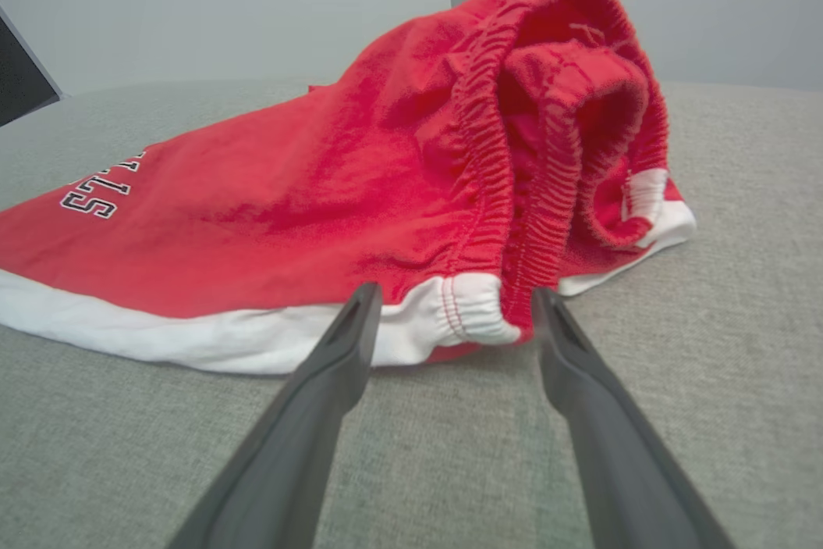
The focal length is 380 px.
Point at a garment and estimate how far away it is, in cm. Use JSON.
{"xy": [313, 178], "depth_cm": 16.2}
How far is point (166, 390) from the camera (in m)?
0.137
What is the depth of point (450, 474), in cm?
11.1
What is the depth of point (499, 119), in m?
0.120
